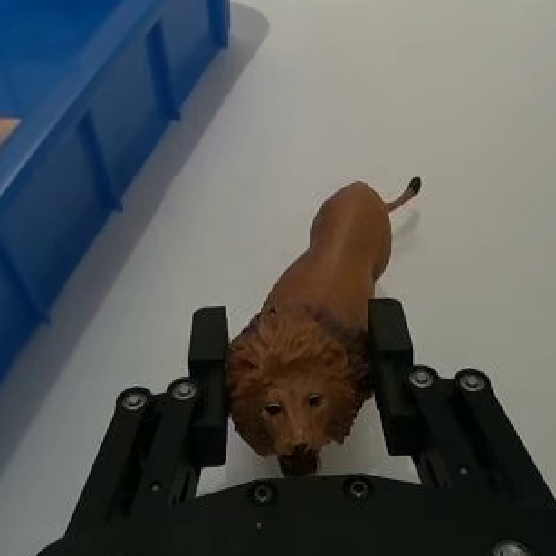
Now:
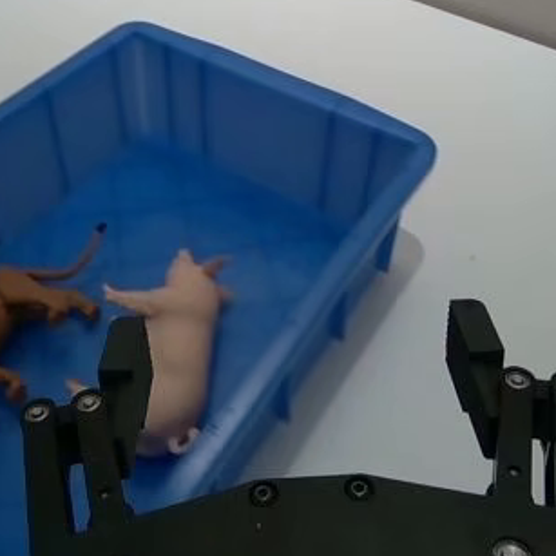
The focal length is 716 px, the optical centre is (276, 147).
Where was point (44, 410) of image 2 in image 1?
on the gripper
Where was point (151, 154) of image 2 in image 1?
out of view
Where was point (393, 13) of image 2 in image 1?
out of view
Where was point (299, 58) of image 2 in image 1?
out of view
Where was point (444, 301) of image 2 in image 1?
[292, 68]
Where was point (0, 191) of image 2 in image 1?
out of view
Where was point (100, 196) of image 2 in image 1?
out of view
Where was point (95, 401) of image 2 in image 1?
on the gripper
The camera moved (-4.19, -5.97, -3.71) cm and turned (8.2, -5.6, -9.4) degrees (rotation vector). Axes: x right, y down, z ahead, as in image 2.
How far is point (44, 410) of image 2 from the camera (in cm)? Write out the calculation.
Match in image 1: it moves with the camera, so can't triangulate
Estimated depth ≈ 14.6 cm
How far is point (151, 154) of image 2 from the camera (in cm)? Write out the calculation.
Match in image 1: out of view, so can't triangulate
Estimated depth ≈ 40.2 cm
